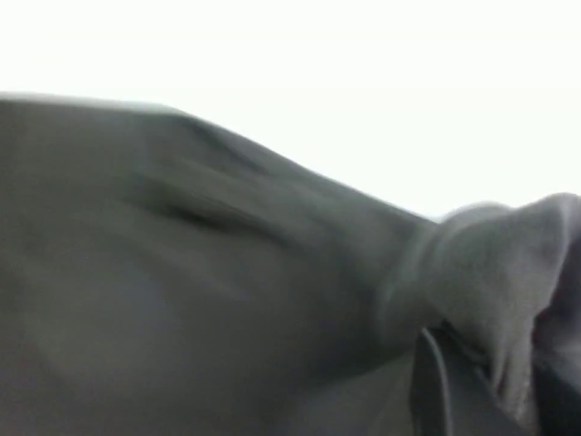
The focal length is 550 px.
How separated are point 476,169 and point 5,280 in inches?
11.93

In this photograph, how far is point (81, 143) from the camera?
14.43 inches

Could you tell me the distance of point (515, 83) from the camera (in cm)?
35.1

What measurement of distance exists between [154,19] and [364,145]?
17.0 cm

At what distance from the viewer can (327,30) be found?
0.369m

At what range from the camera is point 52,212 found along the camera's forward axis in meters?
0.356

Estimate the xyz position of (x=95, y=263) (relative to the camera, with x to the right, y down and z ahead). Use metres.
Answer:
(-0.124, 0.029, 0.344)

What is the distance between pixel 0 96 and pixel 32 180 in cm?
6.7

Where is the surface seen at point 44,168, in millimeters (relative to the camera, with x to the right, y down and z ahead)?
(-164, -33, 363)

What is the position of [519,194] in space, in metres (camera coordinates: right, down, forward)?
(0.137, -0.014, 0.337)

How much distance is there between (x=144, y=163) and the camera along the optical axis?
1.182 ft

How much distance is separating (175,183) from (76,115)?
0.285 ft

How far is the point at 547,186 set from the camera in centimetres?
33.7

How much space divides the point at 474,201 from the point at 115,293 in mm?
227

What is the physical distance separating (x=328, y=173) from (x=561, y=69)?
0.157 meters

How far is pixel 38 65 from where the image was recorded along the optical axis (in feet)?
1.256

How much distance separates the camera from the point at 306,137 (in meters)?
0.357

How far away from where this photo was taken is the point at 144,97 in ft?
1.222
